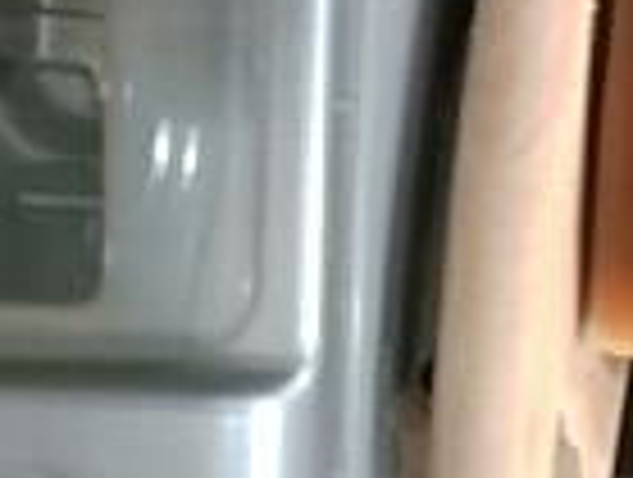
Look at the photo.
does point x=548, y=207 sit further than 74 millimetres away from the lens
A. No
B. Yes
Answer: B
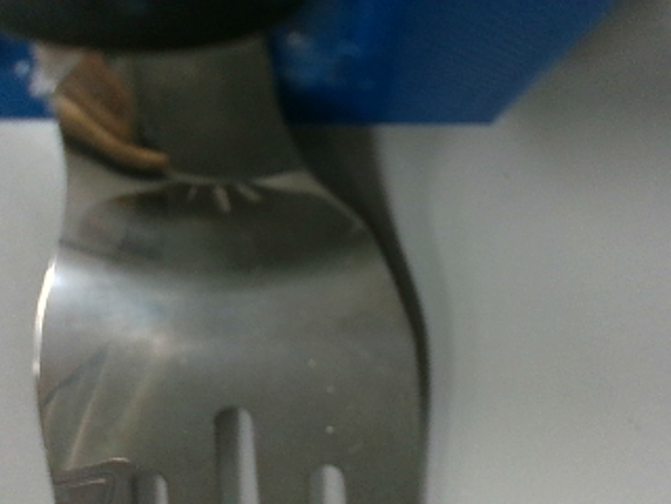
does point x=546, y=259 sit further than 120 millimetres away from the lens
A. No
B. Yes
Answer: A
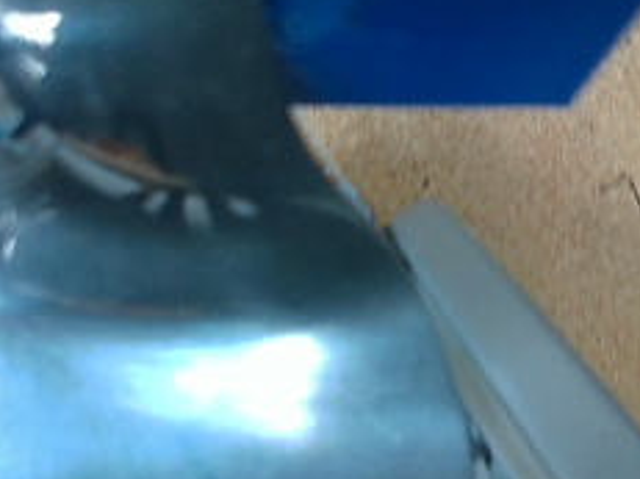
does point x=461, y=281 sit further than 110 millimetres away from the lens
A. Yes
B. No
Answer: A
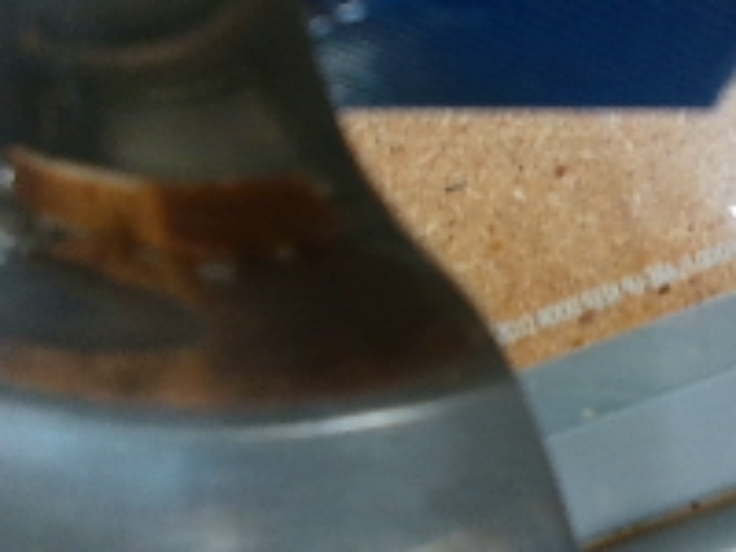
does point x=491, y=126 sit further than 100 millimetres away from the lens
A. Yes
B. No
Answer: A
